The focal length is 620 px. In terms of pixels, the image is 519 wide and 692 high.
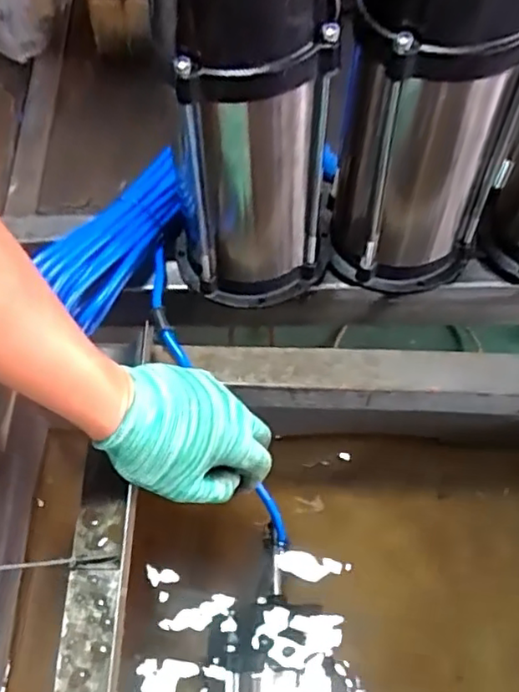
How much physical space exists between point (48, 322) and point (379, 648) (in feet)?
1.447

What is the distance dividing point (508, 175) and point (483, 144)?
0.133m

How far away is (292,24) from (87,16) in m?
0.455

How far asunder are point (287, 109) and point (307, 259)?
5.83 inches

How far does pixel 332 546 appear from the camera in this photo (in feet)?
2.020

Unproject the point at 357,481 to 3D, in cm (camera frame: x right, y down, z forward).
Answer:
(10.1, 15.1, 64.2)

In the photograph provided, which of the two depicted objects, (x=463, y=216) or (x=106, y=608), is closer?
(x=106, y=608)

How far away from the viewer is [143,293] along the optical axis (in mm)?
613

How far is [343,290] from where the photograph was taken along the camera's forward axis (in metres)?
0.615

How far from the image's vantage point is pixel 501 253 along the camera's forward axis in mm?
617

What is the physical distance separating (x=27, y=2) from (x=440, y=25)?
0.566 m

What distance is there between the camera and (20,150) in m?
0.738

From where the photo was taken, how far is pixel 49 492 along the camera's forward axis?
0.616m

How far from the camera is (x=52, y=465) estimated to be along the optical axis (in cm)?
61.6

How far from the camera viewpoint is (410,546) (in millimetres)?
627

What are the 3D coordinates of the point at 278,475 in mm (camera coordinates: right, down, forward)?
(18, 144, 636)

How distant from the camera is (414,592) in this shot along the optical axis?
0.602 meters

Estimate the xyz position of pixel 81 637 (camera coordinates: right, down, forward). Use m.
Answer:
(-0.133, 0.217, 0.410)

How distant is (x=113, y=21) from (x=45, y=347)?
52.9 centimetres
